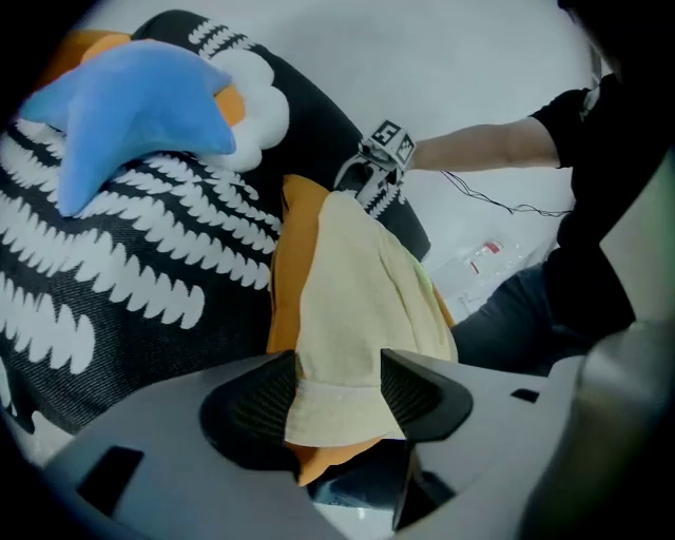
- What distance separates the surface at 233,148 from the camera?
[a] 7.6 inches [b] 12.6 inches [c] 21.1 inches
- a
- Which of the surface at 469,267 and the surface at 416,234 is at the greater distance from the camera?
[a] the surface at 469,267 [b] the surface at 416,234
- a
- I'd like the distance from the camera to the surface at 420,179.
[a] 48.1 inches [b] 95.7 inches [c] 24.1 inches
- c
